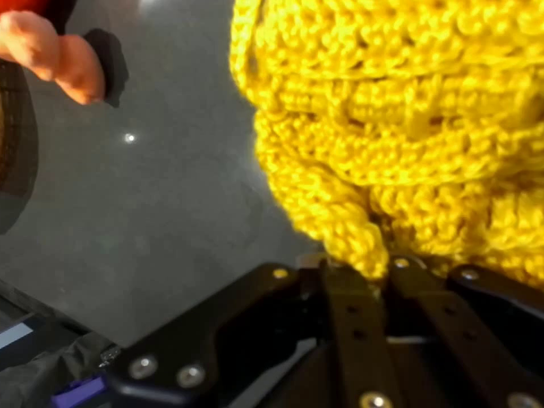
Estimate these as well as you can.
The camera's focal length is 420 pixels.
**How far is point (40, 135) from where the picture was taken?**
about 29.3 centimeters

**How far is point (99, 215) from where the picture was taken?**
about 28.4 centimeters

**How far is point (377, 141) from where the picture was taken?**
about 12.9 centimeters

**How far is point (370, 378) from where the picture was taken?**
about 7.4 centimeters

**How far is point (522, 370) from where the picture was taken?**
about 7.6 centimeters

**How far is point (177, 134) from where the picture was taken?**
about 21.7 centimeters

